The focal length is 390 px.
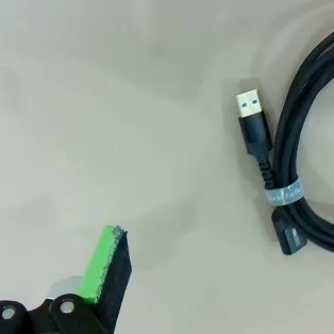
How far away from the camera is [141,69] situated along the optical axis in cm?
20.1

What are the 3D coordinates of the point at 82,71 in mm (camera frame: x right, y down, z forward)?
(-47, -51, 202)

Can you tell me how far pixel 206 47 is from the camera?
0.194 metres

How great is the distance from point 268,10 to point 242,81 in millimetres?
41

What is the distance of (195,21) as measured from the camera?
0.621 ft

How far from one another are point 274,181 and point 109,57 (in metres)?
0.112

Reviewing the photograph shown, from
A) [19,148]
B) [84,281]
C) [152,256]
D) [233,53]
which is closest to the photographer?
[84,281]

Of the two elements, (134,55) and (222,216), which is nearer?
(134,55)

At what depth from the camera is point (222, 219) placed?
235 millimetres

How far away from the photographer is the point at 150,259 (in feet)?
0.820

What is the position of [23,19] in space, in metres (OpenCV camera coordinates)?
(-0.081, -0.079, 0.192)

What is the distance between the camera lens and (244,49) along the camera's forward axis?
19.3 centimetres

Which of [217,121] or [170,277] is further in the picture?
[170,277]

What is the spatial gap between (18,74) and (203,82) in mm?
105

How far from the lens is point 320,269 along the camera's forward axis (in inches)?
9.84

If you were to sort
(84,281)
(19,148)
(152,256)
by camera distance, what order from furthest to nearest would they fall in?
(152,256) > (19,148) > (84,281)

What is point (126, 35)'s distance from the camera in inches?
7.63

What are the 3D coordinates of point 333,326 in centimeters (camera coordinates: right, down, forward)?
(13.1, 13.3, 27.5)

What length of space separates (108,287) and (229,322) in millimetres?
188

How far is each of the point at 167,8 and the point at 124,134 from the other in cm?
7.3

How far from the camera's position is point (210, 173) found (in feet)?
0.730

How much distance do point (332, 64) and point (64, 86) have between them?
145 mm

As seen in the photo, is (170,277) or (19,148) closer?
(19,148)
